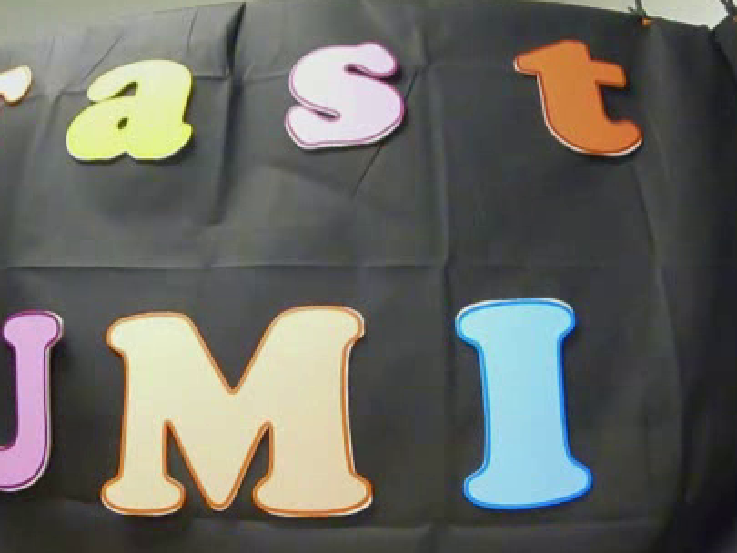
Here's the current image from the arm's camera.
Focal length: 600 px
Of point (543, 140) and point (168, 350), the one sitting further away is point (543, 140).
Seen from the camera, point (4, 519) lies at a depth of 676 millimeters.
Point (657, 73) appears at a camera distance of 954 millimeters.
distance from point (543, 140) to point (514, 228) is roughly 194 millimeters
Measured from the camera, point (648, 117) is 920 millimeters away.
